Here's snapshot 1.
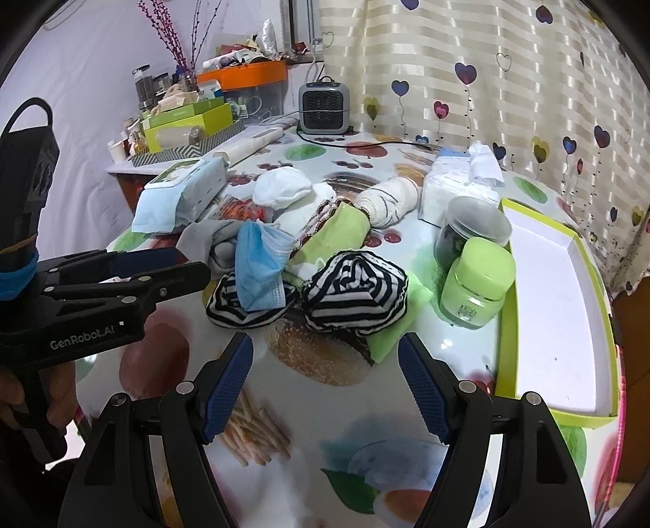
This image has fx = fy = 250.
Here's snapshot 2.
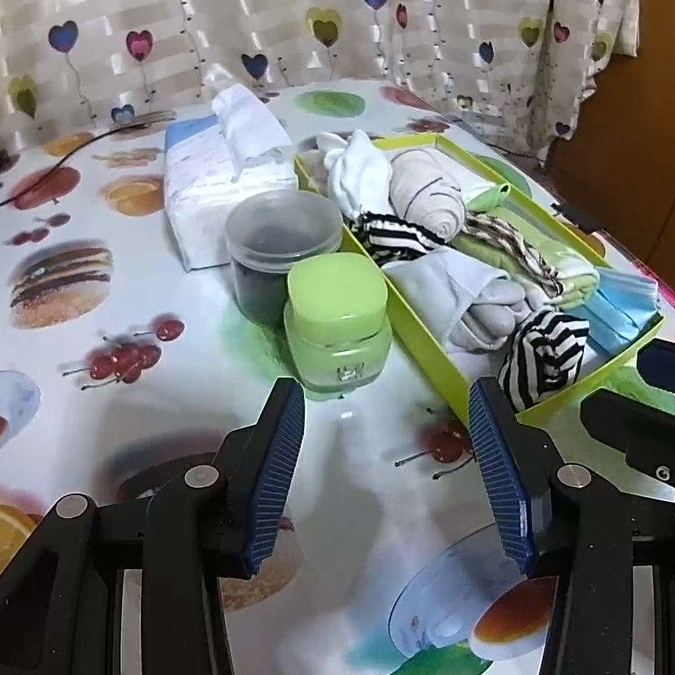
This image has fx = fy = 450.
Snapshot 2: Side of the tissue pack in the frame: left.
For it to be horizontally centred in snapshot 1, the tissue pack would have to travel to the right.
